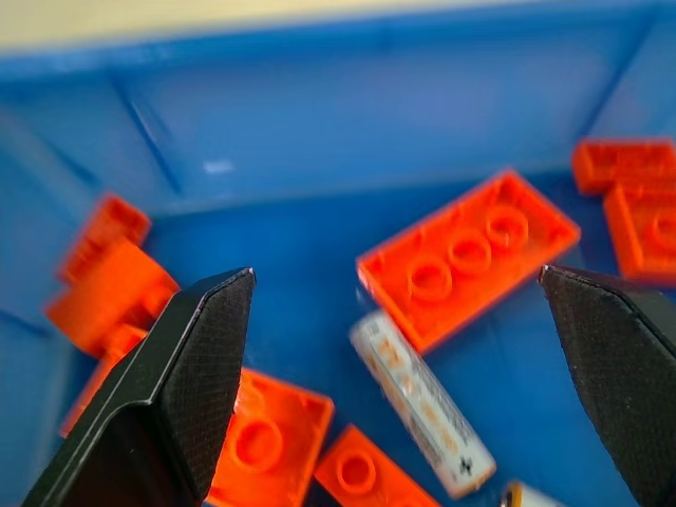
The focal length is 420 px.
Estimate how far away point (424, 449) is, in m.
0.111
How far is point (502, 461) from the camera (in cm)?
11.6
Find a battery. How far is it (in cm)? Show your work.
Location: (463, 464)
Endpoints: (400, 417), (443, 387)
Size in the image = √((443 - 400)² + (417 - 387)²) = 52 px
True size ≈ 1.4 cm
Distance = focal length × true size / size in the image = 420 × 1.4 / 52 = 11.3 cm
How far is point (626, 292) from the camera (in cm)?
7.6
